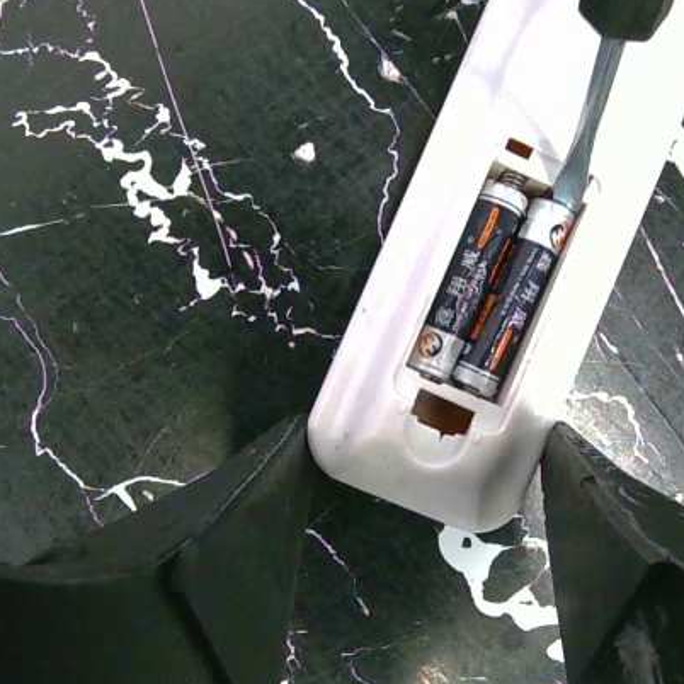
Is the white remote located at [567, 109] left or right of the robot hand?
right

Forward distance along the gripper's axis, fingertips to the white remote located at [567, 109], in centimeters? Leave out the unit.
4.1

